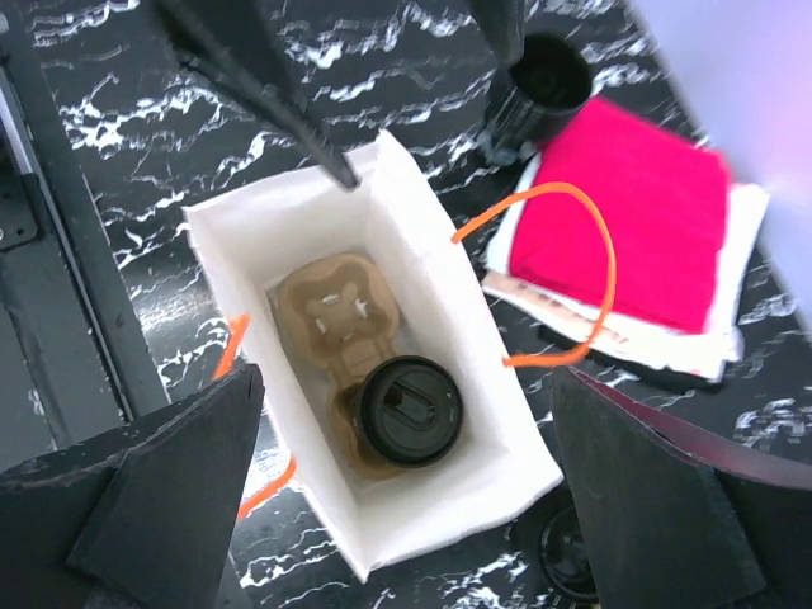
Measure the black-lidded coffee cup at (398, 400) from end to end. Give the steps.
Actual size ~ 8.6 cm
Edge pixels: (371, 373), (448, 450)
Size in the image = sqrt((448 - 371)**2 + (450 - 373)**2) = 109 px
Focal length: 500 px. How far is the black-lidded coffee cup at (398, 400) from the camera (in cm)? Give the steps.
Distance from the camera = focal length * actual size / size in the image = 500 * 8.6 / 109 = 39.4 cm
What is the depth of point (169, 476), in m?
0.091
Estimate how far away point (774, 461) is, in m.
0.077
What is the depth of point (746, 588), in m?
0.066
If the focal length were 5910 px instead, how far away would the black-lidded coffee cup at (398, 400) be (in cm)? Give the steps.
Distance from the camera = focal length * actual size / size in the image = 5910 * 8.6 / 109 = 466.3 cm
